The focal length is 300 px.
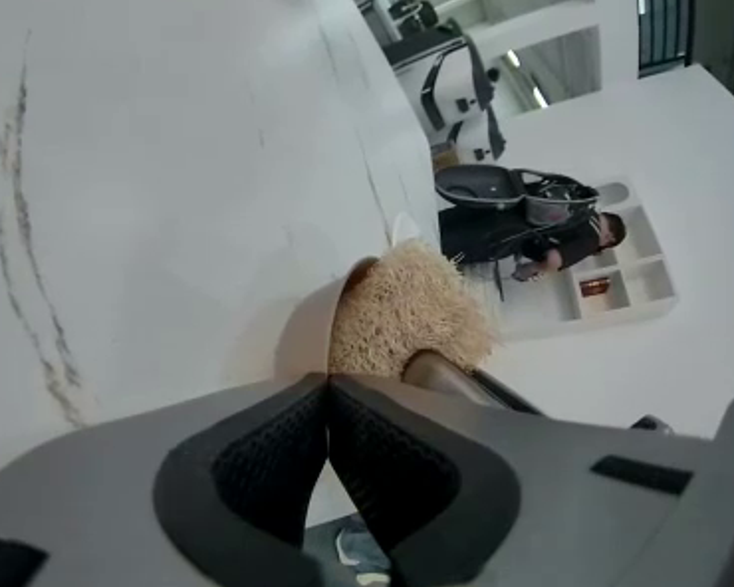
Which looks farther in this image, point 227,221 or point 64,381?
point 227,221

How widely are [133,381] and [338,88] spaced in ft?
1.037

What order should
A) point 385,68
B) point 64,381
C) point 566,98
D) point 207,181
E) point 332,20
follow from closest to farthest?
1. point 64,381
2. point 207,181
3. point 332,20
4. point 385,68
5. point 566,98

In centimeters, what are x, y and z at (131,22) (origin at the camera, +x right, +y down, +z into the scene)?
(-10.8, -12.2, 7.6)

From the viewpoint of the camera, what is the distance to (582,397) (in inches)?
69.33

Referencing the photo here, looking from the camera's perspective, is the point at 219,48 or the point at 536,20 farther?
the point at 536,20

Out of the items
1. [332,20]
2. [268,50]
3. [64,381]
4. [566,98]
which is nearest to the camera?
[64,381]

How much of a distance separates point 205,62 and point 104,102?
7.3 centimetres

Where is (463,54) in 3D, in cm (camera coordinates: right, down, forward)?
(70.5, -154.7, 158.5)

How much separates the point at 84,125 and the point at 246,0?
0.595ft

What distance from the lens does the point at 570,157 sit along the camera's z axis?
2.279 metres

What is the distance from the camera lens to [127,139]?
0.281 ft

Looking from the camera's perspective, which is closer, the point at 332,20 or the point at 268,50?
the point at 268,50

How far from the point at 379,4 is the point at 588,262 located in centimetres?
265.9

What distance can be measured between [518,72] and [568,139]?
13.649 ft

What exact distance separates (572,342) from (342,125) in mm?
2196

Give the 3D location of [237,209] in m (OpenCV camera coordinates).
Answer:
(-0.067, -0.042, 0.140)

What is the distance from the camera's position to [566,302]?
197.5 cm

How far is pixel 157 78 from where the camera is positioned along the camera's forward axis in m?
0.094

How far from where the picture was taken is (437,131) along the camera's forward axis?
2.121 m

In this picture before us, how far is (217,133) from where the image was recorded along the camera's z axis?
12.9 cm

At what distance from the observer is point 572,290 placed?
1921mm

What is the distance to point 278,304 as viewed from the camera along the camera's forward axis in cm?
16.4
